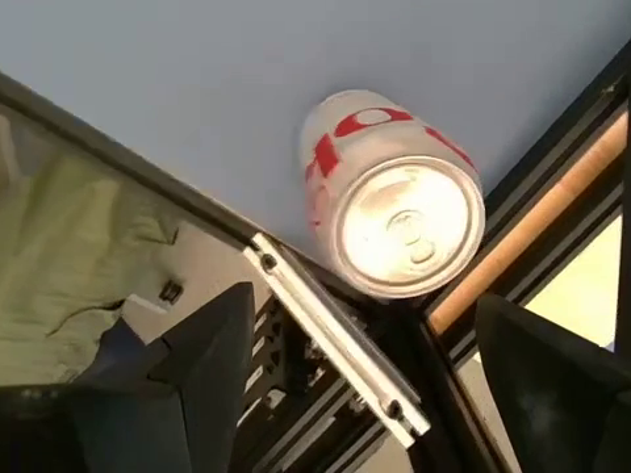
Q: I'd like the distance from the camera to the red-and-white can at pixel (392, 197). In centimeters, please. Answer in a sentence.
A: The red-and-white can at pixel (392, 197) lies at roughly 14.5cm from the camera.
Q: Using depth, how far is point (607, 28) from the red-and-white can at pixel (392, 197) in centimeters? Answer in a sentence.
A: The Euclidean distance from point (607, 28) to the red-and-white can at pixel (392, 197) measures 18.9cm.
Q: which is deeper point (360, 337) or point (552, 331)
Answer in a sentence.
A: Of the pair point (360, 337) and point (552, 331), the one farther out is point (360, 337).
